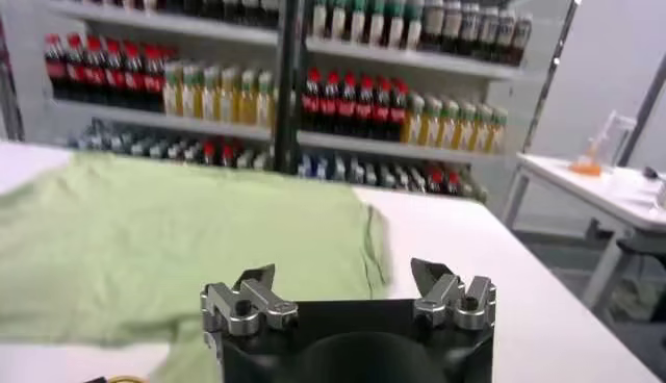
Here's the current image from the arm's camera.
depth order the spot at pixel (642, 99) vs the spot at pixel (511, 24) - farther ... the spot at pixel (642, 99)
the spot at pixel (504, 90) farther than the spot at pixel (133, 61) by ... 1.0ft
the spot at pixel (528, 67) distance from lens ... 4.4ft
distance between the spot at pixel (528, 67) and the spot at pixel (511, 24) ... 0.7ft
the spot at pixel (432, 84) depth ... 4.2ft
